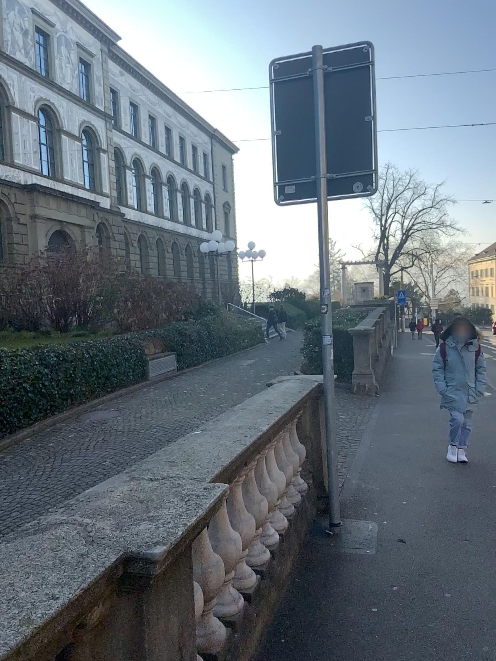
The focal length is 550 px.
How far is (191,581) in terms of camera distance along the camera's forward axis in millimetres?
1761

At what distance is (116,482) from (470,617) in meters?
2.21

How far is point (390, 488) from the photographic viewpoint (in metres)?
4.84

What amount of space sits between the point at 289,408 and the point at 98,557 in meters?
2.05

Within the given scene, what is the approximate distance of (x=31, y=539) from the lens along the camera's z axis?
1.27 metres

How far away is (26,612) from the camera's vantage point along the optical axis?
39.5 inches

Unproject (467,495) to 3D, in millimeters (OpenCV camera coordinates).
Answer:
(1873, 1465, 4660)

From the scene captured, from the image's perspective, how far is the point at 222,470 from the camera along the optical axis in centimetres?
196

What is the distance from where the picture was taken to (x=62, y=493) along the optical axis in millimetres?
1622

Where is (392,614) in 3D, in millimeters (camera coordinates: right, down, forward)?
(764, 1527, 2877)

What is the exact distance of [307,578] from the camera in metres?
3.26

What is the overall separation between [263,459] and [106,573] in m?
1.95

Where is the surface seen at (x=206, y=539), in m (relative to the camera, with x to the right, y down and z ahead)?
(-0.16, 0.88, 2.23)

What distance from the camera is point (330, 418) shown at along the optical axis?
3977 millimetres

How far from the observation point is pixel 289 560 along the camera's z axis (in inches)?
135

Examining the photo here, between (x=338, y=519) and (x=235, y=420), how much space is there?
1867mm
